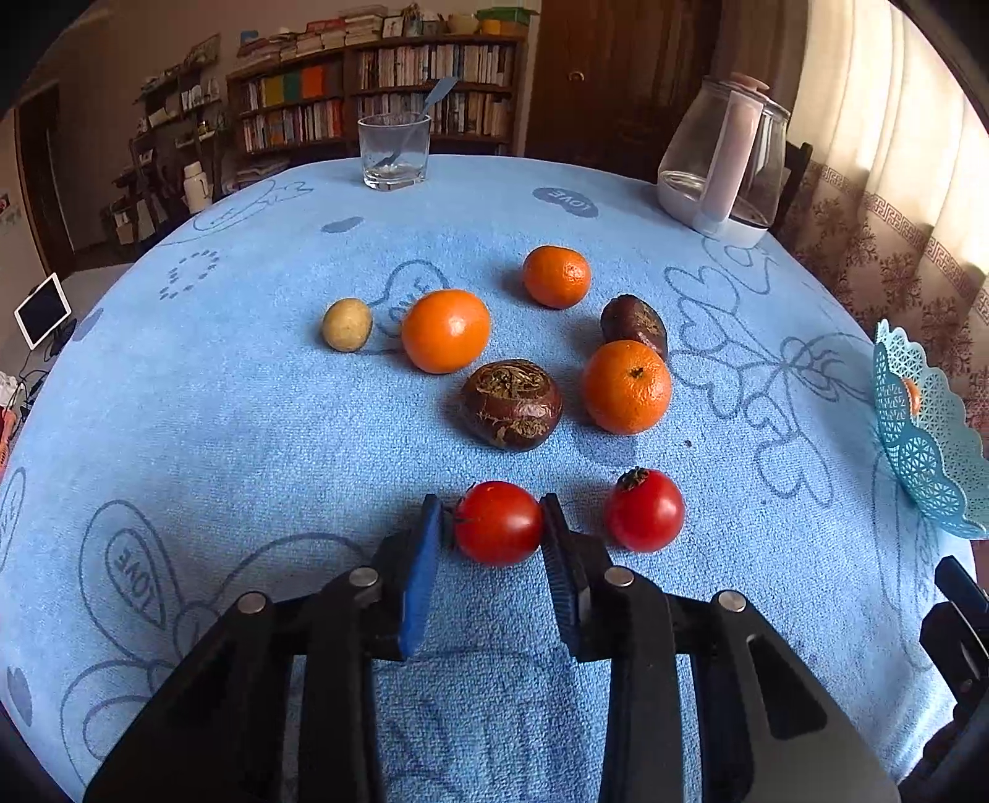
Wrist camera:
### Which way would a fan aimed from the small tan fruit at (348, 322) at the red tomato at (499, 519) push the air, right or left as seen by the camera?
right

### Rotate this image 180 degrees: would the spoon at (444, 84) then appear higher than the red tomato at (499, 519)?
no

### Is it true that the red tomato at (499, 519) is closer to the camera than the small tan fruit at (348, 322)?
yes

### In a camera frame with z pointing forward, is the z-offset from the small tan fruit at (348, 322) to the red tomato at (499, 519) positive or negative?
negative

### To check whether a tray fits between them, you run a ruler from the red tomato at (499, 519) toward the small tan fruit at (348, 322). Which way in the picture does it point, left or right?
left

